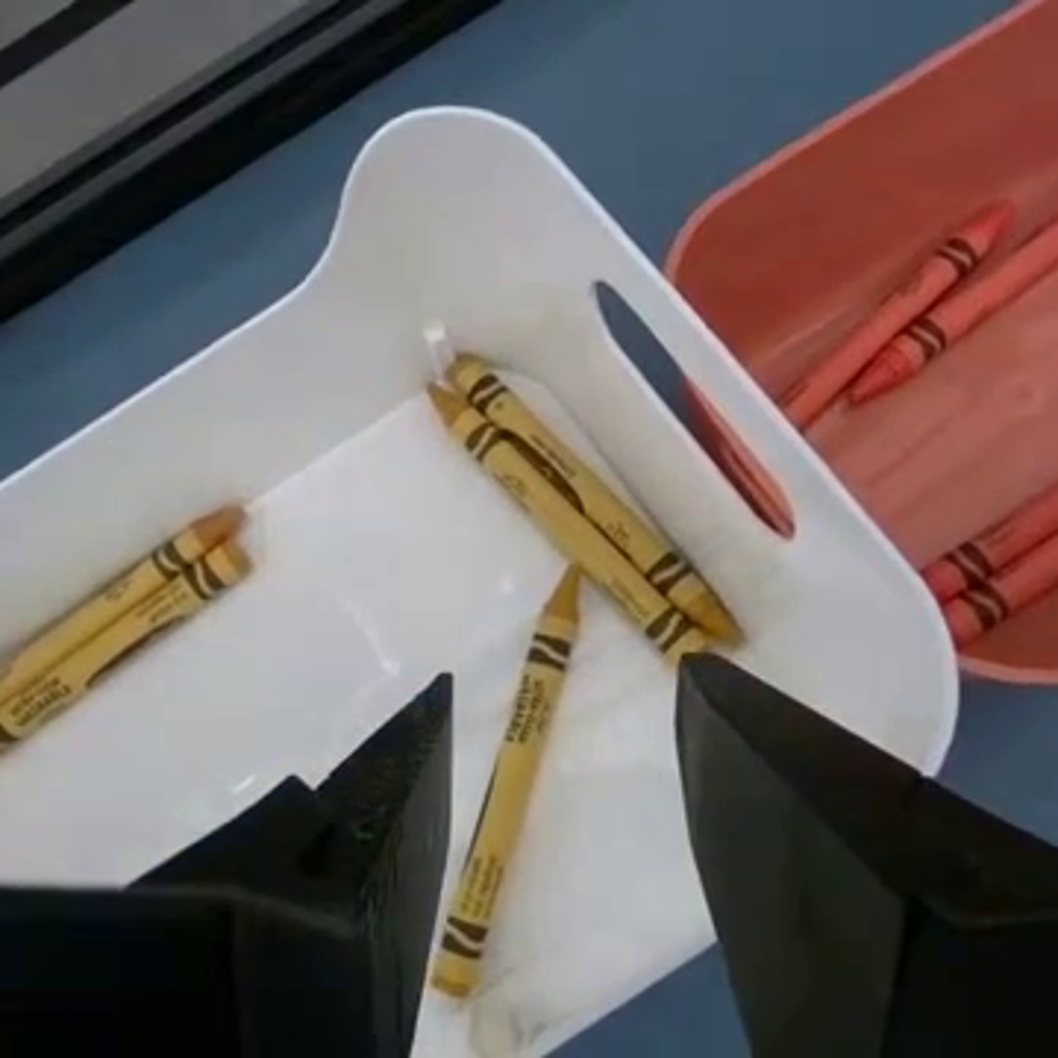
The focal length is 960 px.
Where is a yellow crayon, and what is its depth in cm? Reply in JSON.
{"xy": [548, 659], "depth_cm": 20.6}
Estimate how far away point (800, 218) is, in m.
0.192
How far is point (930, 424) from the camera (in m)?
0.214
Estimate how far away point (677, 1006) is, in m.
0.193
